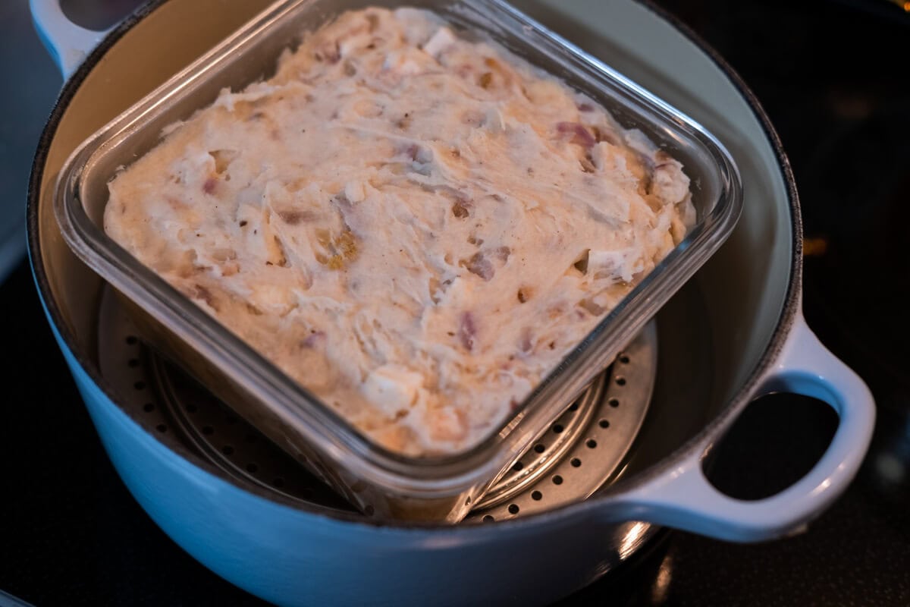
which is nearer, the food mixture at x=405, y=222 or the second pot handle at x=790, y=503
second pot handle

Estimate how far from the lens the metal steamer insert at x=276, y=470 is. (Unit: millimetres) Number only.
466

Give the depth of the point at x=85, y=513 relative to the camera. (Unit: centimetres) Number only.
47.6

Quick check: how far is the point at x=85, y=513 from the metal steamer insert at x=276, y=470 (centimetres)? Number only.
7.3

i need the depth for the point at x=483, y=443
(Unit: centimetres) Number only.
40.0

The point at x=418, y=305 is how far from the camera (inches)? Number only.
17.2

